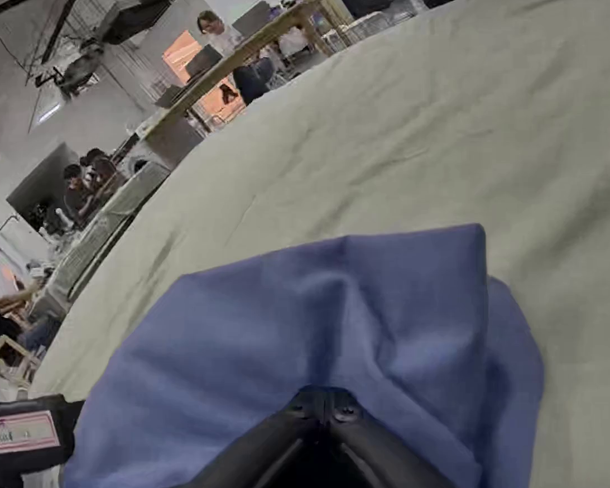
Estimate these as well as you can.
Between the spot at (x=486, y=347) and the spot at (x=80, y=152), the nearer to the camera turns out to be the spot at (x=486, y=347).
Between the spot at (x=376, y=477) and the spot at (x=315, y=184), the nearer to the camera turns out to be the spot at (x=376, y=477).
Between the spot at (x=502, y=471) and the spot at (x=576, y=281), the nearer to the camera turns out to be the spot at (x=502, y=471).
